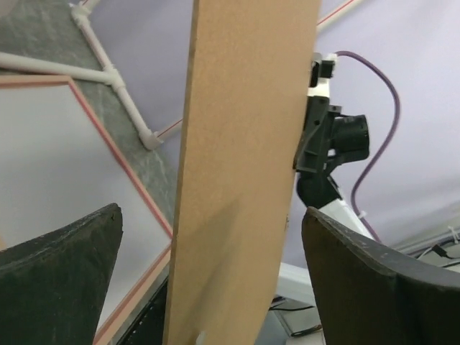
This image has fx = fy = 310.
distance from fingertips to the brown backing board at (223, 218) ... 0.007 m
